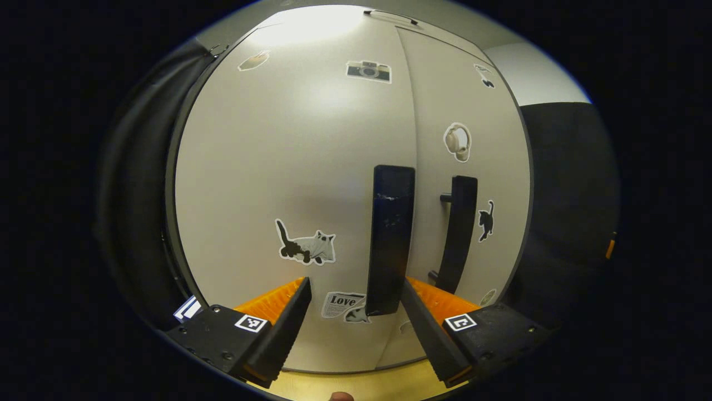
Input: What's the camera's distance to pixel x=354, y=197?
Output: The depth is 145 millimeters.
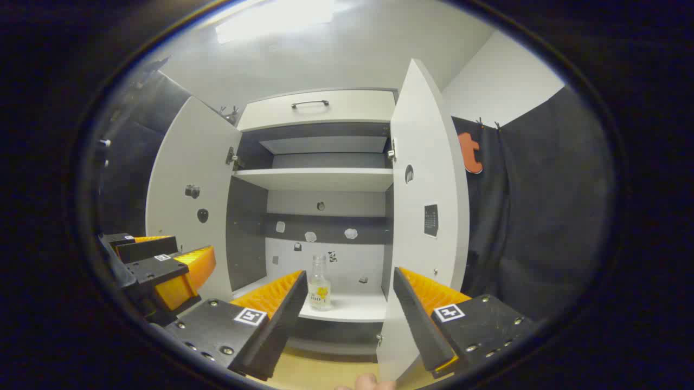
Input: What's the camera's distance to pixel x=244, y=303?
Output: The depth is 78 millimeters.
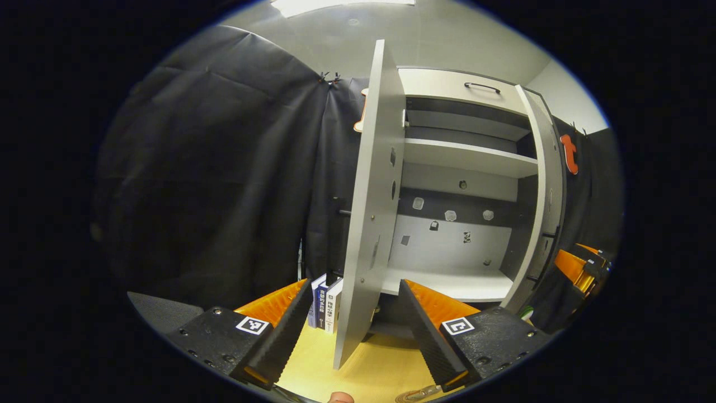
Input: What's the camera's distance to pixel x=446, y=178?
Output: The depth is 623 millimeters.
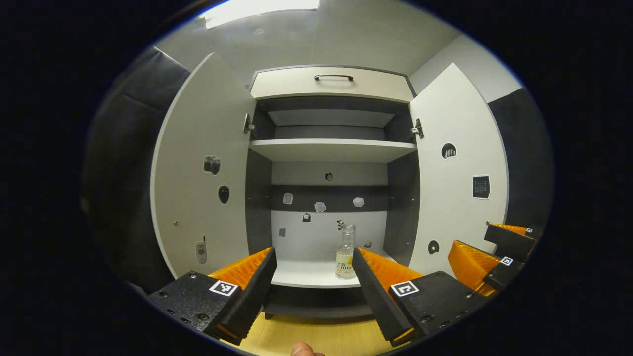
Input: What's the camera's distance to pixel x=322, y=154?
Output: The depth is 520 millimeters.
